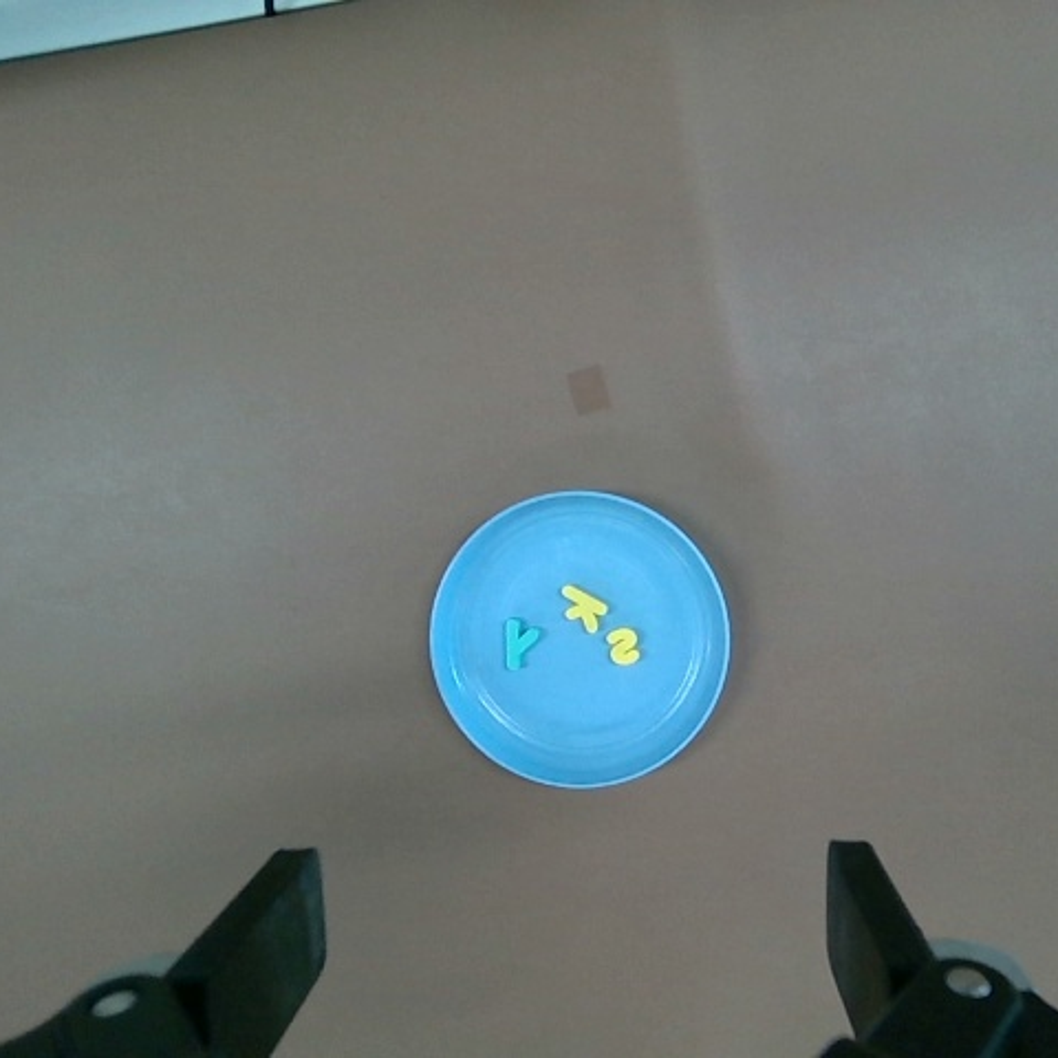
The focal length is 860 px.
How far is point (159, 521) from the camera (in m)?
0.589
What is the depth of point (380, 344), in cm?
57.9
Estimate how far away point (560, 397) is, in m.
0.579
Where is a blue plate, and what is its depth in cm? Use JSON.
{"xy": [583, 739], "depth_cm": 58.2}
